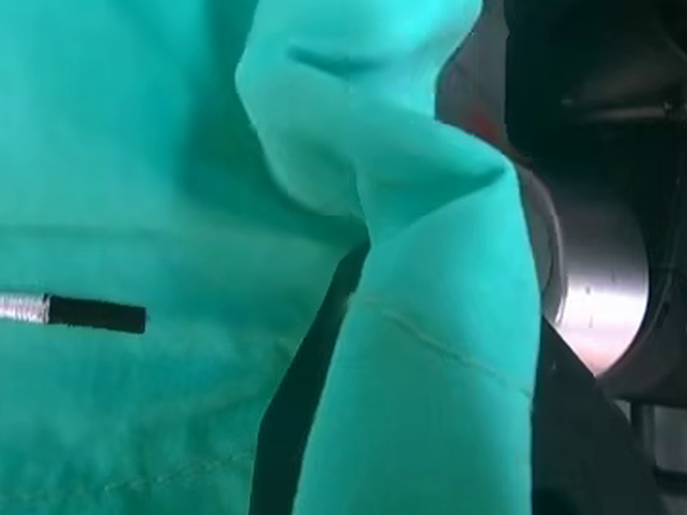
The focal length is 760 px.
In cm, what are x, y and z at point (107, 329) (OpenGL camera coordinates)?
(-3.1, -0.9, -9.9)

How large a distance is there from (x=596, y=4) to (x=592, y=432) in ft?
0.61

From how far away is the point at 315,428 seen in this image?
0.06 meters

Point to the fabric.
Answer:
(25, 12)

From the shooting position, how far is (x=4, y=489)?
9.5cm

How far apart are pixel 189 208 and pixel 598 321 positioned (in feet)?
0.57

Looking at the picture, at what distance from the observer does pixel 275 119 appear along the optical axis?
81 mm

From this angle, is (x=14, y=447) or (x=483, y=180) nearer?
(x=483, y=180)

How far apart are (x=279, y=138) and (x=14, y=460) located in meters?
0.05

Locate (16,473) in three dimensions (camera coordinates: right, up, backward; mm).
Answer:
(-41, -27, -96)

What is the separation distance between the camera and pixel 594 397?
0.209ft

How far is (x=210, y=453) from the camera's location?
99 millimetres

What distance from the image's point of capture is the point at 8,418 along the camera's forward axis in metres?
0.10

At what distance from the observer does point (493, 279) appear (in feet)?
0.21

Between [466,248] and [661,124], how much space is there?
7.43 inches

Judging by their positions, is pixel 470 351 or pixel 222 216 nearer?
pixel 470 351

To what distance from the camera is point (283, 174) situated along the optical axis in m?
0.09

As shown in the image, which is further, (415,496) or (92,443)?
(92,443)
